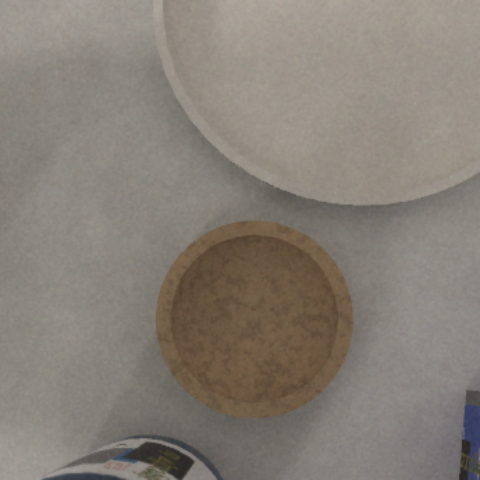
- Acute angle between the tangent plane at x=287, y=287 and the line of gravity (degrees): 90
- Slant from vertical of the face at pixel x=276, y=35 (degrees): 90
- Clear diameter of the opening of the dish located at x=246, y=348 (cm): 5
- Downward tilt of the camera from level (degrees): 80
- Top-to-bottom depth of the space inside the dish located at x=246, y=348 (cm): 1
